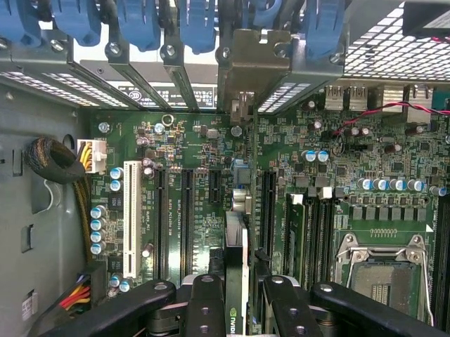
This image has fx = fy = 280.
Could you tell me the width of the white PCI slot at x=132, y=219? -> 0.013m
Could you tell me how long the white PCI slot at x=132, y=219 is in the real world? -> 0.086m
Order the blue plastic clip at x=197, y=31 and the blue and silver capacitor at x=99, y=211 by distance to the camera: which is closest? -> the blue plastic clip
